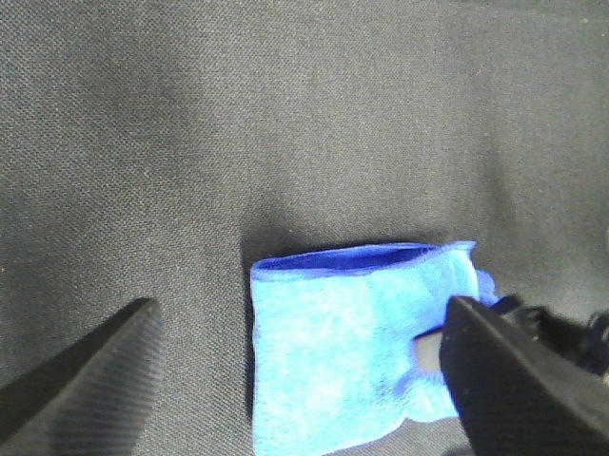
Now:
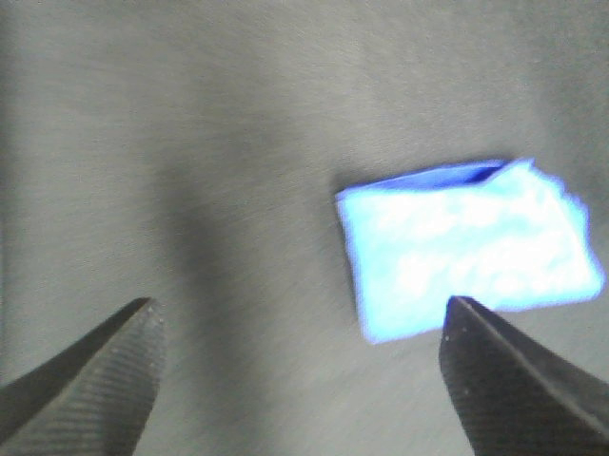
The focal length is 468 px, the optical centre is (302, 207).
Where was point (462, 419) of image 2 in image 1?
on the gripper
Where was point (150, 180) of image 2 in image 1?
out of view
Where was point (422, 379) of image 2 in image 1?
out of view
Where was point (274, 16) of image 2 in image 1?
[176, 17]
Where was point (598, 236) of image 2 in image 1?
hidden
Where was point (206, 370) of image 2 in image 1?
out of view
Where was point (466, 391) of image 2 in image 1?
on the gripper
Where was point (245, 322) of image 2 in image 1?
out of view
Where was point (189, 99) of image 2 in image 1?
[16, 110]
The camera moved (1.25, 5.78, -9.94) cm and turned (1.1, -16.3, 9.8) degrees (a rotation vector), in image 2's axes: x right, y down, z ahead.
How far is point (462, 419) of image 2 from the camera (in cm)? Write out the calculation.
Match in image 1: it moves with the camera, so can't triangulate
Estimated depth: about 11.0 cm
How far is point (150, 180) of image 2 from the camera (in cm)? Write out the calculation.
Match in image 1: out of view, so can't triangulate
Estimated depth: about 34.5 cm
